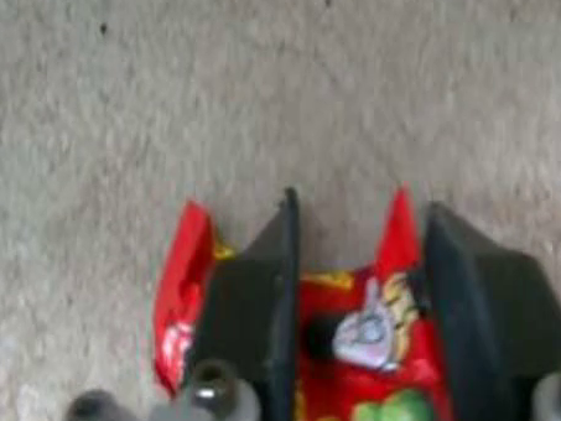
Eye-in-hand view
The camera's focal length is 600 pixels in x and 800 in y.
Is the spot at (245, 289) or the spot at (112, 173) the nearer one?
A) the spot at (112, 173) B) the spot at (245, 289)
B) the spot at (245, 289)
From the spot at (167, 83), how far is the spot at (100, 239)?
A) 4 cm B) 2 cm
A) 4 cm
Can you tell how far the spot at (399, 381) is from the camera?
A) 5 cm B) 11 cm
B) 11 cm
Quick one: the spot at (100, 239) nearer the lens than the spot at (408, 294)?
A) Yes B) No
B) No
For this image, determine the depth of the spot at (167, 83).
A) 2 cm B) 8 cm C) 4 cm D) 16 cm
D) 16 cm
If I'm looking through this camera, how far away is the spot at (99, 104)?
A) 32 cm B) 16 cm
B) 16 cm
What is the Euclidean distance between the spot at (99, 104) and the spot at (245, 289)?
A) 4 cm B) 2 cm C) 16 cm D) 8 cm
D) 8 cm
